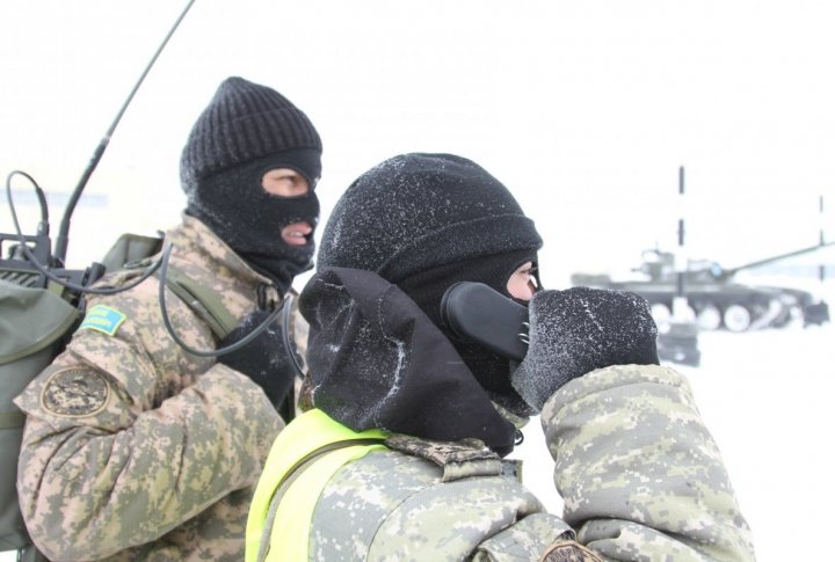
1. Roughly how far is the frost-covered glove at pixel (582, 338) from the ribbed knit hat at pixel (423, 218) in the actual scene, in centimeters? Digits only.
22.3
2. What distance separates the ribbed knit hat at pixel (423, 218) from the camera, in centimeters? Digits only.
109.9
